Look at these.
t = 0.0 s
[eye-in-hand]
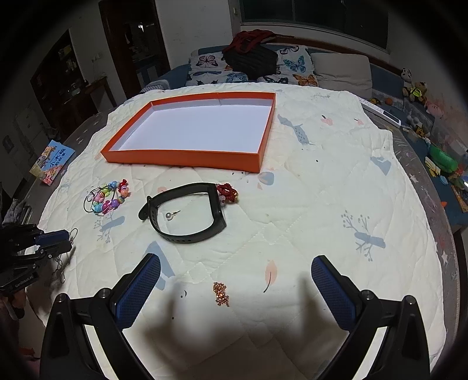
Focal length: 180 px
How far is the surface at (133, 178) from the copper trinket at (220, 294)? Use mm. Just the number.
212
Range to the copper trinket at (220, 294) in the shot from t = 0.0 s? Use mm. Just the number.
136
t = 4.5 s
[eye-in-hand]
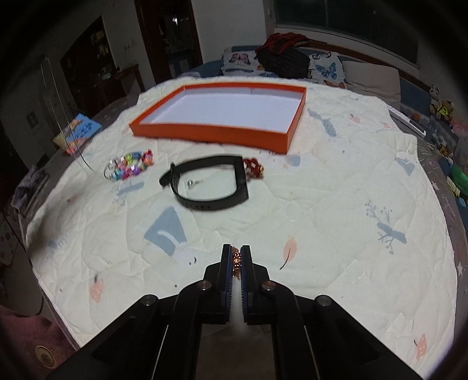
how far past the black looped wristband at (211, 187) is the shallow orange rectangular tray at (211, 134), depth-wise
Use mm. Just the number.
39
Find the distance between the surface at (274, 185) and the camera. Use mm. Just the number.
176
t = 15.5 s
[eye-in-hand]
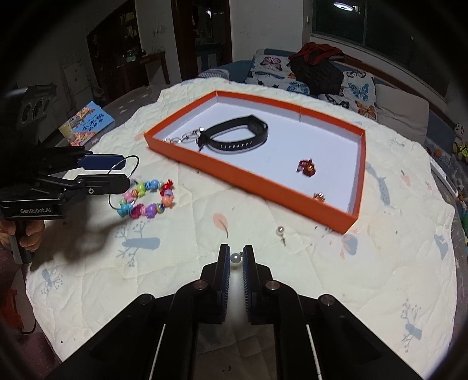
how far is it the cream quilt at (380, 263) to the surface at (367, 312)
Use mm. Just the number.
52
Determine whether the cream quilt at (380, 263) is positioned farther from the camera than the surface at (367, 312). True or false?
True.
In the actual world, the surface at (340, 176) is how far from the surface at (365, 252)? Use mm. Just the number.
100
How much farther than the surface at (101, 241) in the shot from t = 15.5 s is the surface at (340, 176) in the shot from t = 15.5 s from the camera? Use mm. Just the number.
39
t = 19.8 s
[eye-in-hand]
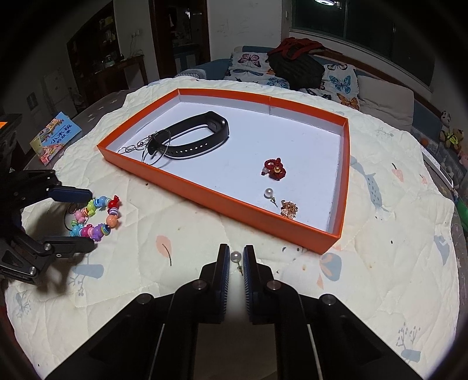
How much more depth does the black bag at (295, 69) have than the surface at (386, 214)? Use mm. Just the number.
966
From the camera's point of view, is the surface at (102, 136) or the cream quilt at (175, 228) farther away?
surface at (102, 136)
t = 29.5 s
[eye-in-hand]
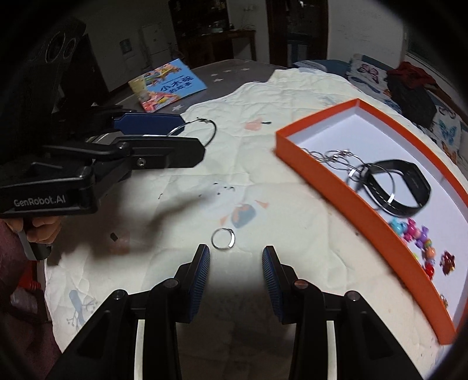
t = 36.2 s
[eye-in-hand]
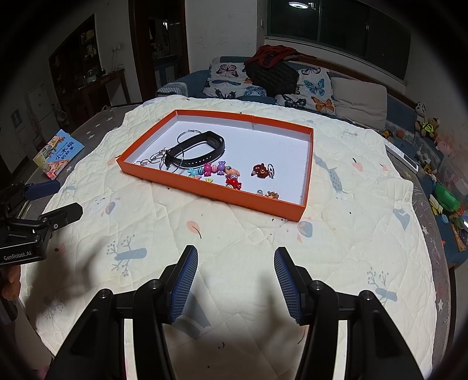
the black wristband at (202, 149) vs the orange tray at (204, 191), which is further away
black wristband
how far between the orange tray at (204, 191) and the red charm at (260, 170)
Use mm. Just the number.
85
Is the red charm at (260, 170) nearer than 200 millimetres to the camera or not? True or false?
False.
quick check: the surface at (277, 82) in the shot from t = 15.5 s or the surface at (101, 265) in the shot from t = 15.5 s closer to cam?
surface at (101, 265) in the shot from t = 15.5 s
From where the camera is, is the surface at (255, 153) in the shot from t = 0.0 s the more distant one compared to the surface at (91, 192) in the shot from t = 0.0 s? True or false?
False.
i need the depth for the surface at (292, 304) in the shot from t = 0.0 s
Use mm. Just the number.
124
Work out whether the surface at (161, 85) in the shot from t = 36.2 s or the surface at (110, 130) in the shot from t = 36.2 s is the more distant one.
surface at (161, 85) in the shot from t = 36.2 s
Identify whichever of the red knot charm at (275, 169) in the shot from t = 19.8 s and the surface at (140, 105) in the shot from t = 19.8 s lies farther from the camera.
surface at (140, 105) in the shot from t = 19.8 s
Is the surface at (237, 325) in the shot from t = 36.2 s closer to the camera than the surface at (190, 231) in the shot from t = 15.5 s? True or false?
True.
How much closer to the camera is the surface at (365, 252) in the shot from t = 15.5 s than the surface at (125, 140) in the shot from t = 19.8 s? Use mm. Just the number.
95
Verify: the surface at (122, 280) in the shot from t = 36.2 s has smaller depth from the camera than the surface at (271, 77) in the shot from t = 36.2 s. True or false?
True.
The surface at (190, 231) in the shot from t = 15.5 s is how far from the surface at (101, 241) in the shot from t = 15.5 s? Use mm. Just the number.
107
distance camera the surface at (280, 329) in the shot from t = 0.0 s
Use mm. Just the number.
114
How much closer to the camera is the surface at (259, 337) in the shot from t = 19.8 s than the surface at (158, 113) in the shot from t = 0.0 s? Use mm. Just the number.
274
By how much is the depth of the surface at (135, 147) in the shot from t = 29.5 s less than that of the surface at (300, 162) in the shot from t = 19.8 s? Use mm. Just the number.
101
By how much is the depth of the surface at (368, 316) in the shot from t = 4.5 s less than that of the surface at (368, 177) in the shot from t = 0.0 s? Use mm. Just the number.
108
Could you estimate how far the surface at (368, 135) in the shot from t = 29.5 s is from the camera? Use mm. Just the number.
187
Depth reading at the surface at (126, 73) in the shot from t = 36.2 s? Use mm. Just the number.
1758
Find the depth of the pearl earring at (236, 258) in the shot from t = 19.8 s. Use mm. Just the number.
124
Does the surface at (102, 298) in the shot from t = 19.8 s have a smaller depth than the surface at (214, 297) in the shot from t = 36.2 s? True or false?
True.
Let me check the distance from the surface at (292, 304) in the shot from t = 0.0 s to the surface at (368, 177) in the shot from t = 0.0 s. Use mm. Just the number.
193
